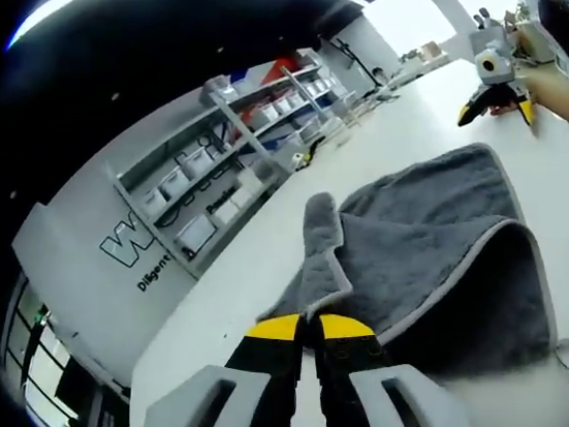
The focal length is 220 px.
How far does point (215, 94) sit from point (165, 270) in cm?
214.6

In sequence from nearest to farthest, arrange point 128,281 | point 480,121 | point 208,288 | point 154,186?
point 480,121
point 208,288
point 128,281
point 154,186

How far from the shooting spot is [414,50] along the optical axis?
2476 mm

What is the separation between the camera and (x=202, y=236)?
2.221 m

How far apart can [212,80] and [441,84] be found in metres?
2.646

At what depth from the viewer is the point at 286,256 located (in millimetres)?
471

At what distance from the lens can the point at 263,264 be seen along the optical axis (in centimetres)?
52.8

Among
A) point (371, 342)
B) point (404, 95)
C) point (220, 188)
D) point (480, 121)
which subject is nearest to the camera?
point (371, 342)

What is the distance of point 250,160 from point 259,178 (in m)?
0.537

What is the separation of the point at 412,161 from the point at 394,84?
312.1 cm

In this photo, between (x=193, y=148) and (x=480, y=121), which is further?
(x=193, y=148)

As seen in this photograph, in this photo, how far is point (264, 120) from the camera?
9.392 ft

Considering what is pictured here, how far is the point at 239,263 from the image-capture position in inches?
27.12

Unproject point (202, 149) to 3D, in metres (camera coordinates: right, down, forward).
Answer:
(-0.909, -0.701, 2.226)

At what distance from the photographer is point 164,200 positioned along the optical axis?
2.003 meters

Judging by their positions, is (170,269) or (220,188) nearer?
(170,269)

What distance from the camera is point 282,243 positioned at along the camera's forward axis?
55.3cm

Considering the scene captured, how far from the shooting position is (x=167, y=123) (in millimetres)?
2580

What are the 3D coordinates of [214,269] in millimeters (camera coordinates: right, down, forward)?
(-298, 230, 865)

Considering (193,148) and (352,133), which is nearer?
(352,133)

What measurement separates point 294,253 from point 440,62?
3356 mm

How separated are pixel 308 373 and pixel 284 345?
0.159m

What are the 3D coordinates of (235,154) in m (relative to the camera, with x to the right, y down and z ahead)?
(-0.691, -0.822, 2.947)
